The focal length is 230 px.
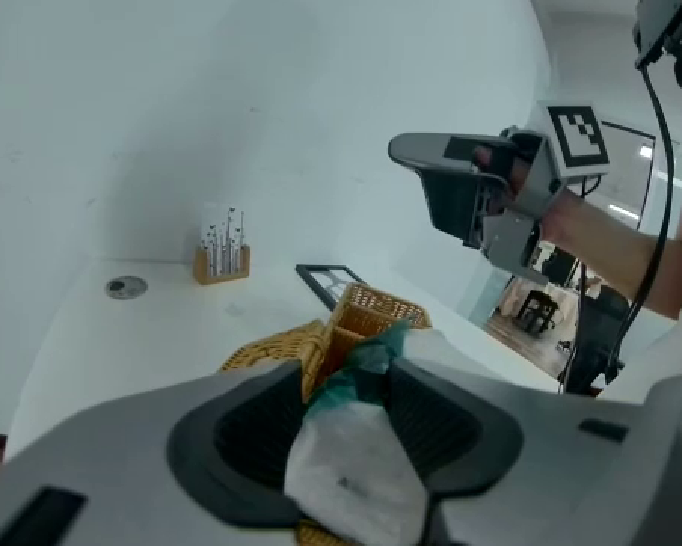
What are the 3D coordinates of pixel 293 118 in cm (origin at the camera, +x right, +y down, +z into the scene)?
(-8.9, -28.5, 36.2)

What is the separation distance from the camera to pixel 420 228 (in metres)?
0.733

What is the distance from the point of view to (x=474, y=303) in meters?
1.433

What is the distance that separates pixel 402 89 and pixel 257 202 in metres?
0.447

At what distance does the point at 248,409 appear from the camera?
0.062m

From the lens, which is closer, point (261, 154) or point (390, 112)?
point (261, 154)

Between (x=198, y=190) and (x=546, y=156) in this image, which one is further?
(x=198, y=190)

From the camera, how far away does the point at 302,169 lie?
1.392 ft

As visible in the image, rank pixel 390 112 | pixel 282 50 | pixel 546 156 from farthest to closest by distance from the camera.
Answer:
pixel 390 112 → pixel 282 50 → pixel 546 156

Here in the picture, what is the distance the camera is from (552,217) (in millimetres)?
145

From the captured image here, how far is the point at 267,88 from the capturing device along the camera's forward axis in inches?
12.13

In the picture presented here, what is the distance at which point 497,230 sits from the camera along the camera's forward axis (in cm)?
16.2

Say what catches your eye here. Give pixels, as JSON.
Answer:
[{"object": "tissue pack", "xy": [352, 477]}]

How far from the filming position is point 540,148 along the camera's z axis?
0.384ft

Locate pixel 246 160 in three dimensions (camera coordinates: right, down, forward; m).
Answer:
(-0.167, -0.196, 0.355)

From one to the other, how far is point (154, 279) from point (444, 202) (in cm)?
42.7

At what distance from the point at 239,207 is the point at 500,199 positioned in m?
0.399

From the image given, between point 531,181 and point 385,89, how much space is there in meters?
0.470
